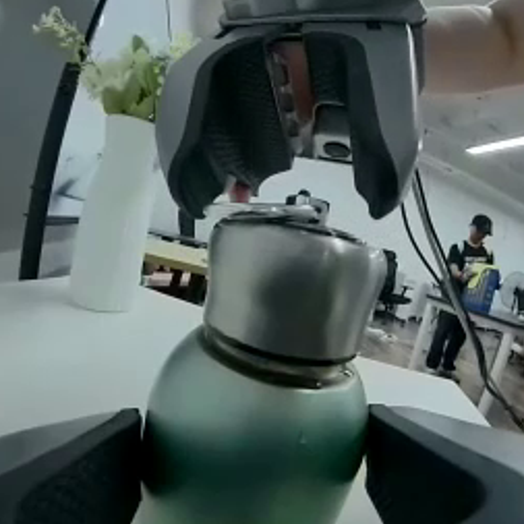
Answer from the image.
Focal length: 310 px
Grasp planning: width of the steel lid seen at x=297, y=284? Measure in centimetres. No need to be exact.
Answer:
5 cm.
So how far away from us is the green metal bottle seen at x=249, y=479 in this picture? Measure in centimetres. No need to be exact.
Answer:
8 cm.
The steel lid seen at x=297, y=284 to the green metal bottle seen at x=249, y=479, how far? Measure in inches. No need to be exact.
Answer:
2 in.
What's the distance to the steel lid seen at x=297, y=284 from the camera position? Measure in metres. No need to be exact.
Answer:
0.08 m.
